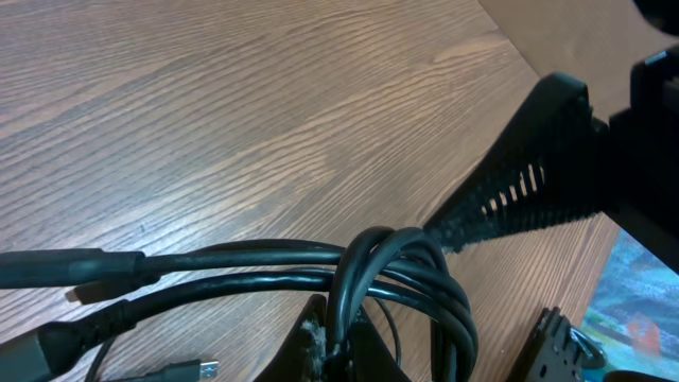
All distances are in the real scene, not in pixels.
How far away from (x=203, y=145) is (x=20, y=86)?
0.487ft

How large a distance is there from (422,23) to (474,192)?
52.8 centimetres

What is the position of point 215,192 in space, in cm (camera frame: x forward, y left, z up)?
(32.1, 11.6, -0.1)

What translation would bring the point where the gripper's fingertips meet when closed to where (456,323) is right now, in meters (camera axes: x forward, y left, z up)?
(0.010, -0.037, -0.007)

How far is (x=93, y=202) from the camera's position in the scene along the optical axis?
27.6 centimetres

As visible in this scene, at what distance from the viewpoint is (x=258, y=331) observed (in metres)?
0.292

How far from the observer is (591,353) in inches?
16.34

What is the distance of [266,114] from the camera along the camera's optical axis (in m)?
0.377

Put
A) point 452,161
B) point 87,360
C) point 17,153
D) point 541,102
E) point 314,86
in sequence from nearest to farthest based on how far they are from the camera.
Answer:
point 541,102 → point 87,360 → point 17,153 → point 314,86 → point 452,161

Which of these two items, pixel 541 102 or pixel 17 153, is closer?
pixel 541 102

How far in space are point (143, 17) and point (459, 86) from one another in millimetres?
443

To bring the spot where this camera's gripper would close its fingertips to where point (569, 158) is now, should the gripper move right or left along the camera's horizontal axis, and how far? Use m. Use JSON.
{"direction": "right", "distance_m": 0.093}

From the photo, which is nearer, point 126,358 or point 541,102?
point 541,102

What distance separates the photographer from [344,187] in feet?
1.259

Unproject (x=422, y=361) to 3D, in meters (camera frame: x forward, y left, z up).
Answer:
(0.346, -0.083, -0.171)

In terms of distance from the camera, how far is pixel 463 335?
0.108 meters

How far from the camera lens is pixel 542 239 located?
49.7 centimetres

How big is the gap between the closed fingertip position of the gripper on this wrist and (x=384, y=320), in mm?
271

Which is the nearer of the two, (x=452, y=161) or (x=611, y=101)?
(x=452, y=161)

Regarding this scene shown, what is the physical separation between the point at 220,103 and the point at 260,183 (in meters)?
0.096

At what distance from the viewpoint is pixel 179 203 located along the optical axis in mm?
303

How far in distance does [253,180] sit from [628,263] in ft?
2.837

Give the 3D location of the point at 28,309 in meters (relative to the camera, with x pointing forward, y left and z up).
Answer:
(0.235, 0.215, -0.081)

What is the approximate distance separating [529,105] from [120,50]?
1.201 feet

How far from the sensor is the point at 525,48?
679 millimetres

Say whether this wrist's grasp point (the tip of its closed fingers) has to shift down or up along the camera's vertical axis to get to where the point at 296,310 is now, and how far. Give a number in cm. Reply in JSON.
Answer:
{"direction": "down", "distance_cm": 7.4}

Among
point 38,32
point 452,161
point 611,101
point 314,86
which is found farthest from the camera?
point 611,101
